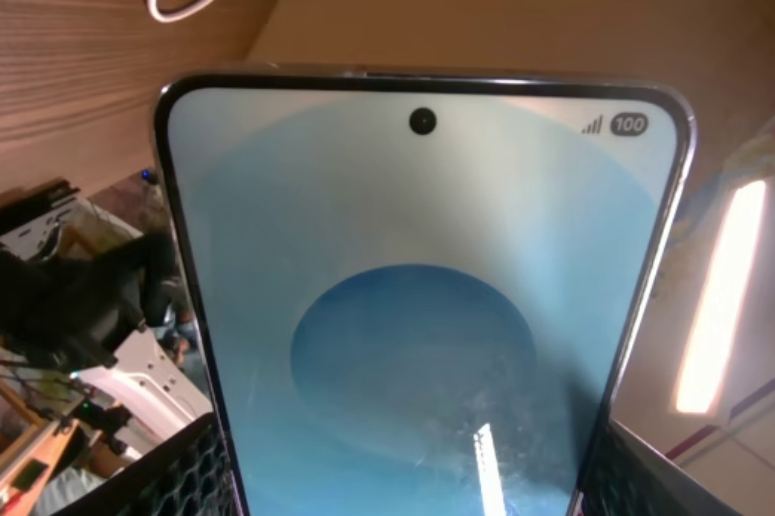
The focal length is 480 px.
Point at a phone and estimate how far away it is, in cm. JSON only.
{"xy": [420, 215], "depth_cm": 6.7}
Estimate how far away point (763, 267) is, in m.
2.620
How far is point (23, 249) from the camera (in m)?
0.491
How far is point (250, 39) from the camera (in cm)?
79.5
